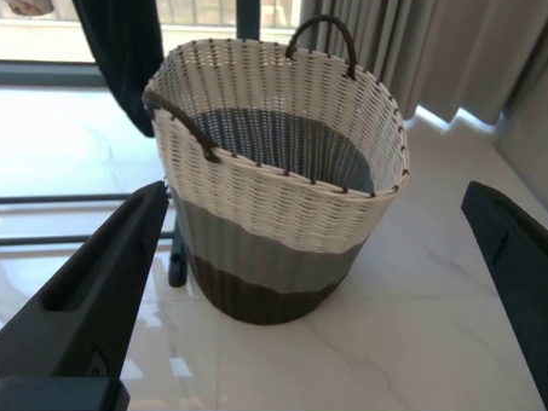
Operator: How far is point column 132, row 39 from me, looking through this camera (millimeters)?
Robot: 616 mm from the camera.
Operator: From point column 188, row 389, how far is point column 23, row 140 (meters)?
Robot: Around 0.96 m.
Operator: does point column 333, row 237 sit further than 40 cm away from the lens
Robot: Yes.
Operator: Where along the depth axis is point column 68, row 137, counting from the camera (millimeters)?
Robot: 1261 mm, roughly.
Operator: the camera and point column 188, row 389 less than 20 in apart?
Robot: No.
